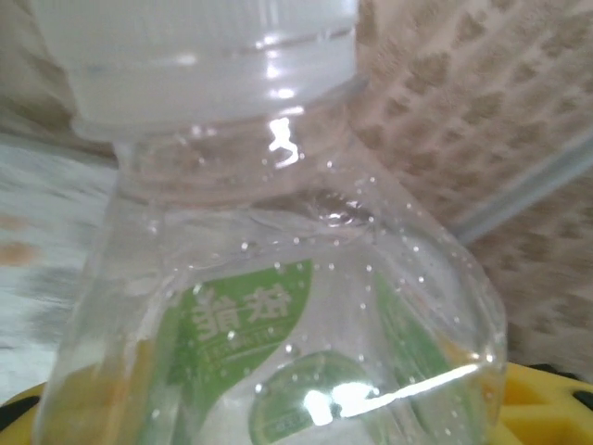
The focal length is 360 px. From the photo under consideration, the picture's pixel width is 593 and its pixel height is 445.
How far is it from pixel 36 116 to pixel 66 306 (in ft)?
0.83

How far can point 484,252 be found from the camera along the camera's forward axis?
0.84 m

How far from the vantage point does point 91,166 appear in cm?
45.5

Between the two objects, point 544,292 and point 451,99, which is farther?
point 544,292

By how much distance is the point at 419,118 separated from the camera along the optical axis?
569 millimetres

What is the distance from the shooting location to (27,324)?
0.33m

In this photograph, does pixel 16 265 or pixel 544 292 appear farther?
pixel 544 292

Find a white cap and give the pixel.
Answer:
(204,56)

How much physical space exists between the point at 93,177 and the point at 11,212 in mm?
98

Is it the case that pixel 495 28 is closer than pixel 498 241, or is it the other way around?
pixel 495 28

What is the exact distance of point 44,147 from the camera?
43.4cm

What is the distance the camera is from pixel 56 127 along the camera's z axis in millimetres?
463

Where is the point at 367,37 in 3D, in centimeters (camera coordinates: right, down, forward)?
(8.3, -22.8, 44.0)

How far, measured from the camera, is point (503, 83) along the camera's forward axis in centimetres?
53.9

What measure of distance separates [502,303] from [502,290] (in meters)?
0.03

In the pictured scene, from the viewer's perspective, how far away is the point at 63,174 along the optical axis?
16.88 inches

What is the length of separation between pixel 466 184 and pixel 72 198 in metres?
0.70

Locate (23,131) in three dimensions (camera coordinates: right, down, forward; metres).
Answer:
(-0.340, -0.113, 0.440)
